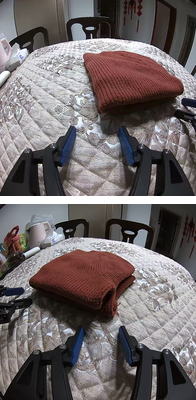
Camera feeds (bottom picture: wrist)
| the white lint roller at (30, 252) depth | 38 cm |
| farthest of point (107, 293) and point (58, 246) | point (58, 246) |
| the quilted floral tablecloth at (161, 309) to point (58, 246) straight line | 57 cm |
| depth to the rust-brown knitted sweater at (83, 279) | 14 cm |
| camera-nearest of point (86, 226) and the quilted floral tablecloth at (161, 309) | the quilted floral tablecloth at (161, 309) |
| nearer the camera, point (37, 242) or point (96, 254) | point (96, 254) |
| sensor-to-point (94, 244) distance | 41 cm |
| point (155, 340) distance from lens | 11 cm |
